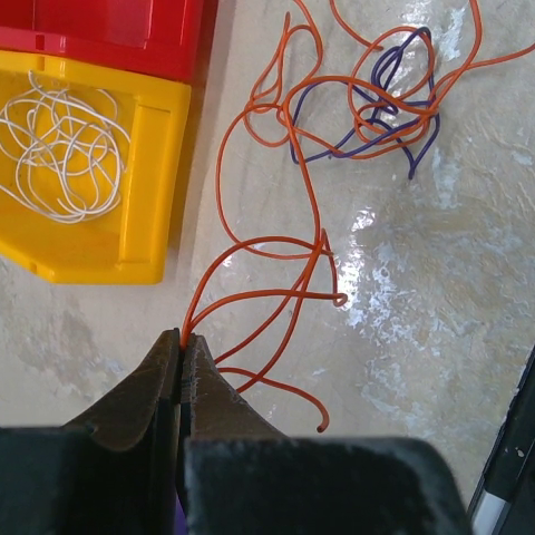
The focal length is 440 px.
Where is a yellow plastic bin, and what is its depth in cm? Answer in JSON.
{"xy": [6, 227], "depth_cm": 28.9}
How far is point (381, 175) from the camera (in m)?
0.22
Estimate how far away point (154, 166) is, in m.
0.24
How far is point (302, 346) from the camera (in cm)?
25.9
